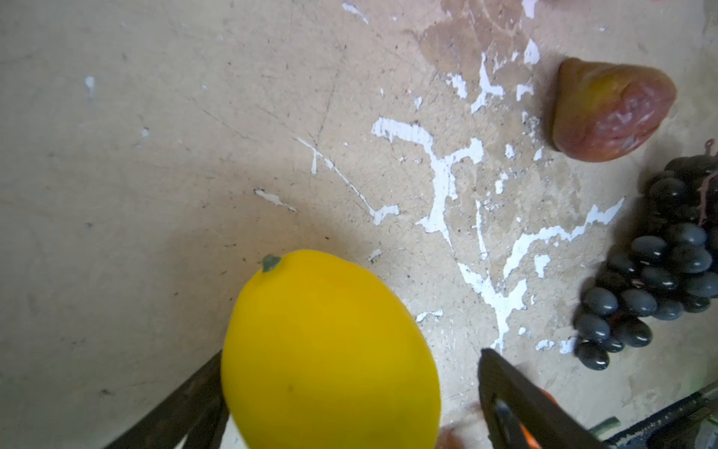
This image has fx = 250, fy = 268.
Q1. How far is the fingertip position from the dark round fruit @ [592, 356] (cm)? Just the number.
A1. 19.9

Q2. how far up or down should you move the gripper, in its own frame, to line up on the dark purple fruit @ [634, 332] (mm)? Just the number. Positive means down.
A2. 52

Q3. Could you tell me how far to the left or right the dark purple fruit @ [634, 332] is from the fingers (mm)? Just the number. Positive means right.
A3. 190

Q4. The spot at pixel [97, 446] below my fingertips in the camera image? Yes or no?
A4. Yes.

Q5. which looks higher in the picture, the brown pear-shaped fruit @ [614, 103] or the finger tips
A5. The brown pear-shaped fruit @ [614, 103].

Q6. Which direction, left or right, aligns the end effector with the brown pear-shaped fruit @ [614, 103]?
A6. right

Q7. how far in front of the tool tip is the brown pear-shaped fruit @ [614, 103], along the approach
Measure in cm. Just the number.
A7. 7.9

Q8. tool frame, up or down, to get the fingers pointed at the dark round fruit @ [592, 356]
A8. down

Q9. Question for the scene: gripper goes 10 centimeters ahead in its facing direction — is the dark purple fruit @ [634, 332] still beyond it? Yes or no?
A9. No.

